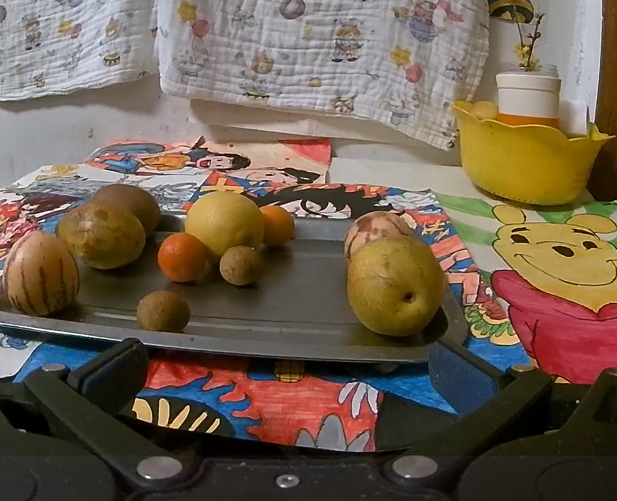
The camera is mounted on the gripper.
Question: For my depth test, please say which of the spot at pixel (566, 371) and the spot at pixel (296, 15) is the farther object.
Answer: The spot at pixel (296, 15)

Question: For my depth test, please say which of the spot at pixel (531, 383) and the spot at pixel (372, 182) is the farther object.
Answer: The spot at pixel (372, 182)

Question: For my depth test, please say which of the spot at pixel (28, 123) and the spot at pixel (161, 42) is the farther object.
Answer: The spot at pixel (28, 123)

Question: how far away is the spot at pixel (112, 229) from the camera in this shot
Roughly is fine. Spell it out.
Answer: Twenty-nine centimetres

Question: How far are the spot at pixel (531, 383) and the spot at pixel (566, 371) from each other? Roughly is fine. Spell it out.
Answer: Eighteen centimetres

